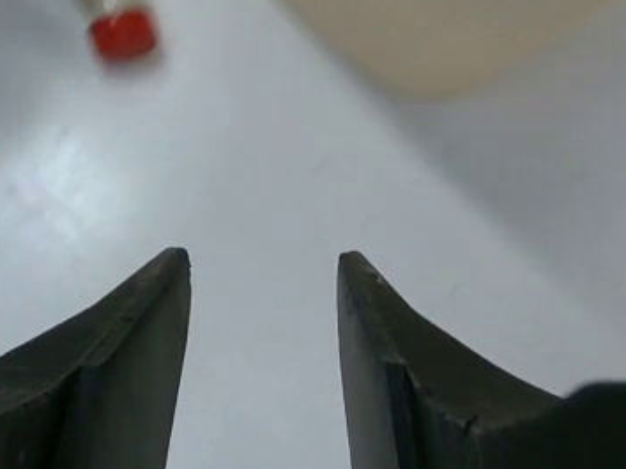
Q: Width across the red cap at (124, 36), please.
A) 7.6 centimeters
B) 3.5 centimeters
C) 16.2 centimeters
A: B
